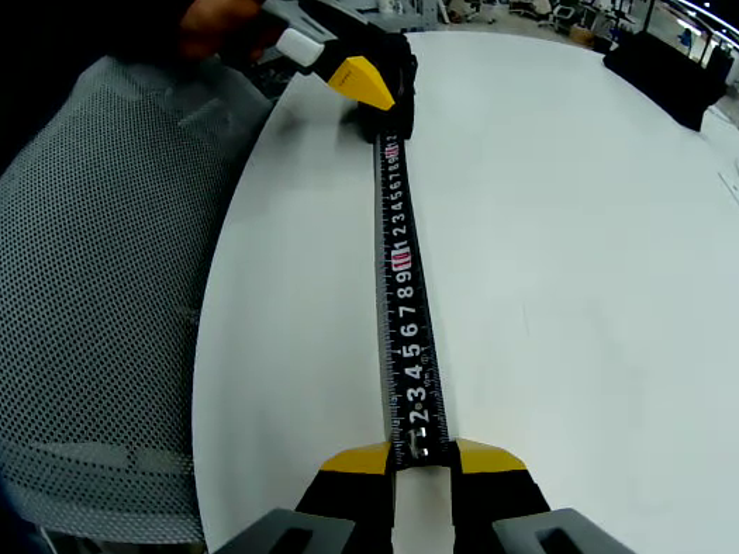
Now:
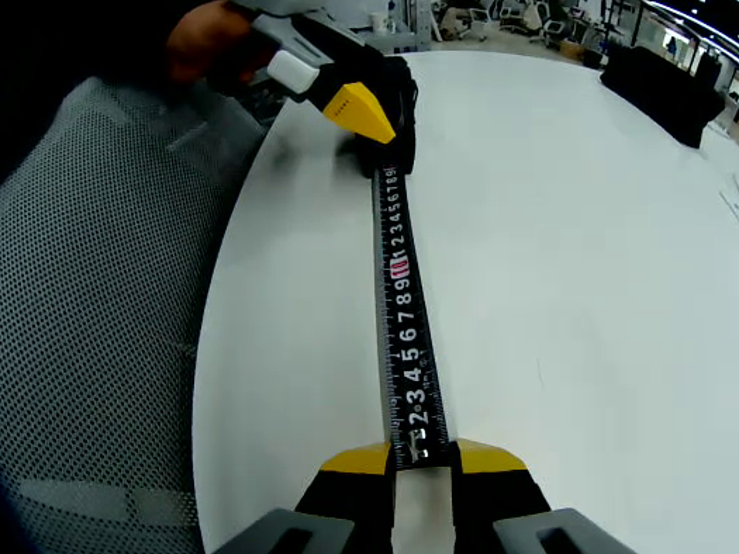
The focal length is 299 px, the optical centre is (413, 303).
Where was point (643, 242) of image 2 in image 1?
[639, 213]
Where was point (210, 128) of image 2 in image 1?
[220, 104]
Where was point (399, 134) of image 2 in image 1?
[398, 102]
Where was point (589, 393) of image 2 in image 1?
[580, 347]
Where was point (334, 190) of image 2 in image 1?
[337, 154]
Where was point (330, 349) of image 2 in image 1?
[329, 298]
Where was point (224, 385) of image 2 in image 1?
[226, 336]
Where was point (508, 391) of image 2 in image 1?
[500, 340]
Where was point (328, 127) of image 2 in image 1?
[333, 97]
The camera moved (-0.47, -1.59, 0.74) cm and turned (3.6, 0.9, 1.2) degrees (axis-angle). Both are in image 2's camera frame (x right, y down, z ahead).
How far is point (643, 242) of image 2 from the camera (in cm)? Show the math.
In image 1: (639, 213)
Lens distortion: too large to triangulate
Depth ≈ 17.5 cm
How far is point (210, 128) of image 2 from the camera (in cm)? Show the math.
In image 1: (220, 104)
Lens distortion: too large to triangulate
Depth ≈ 21.4 cm
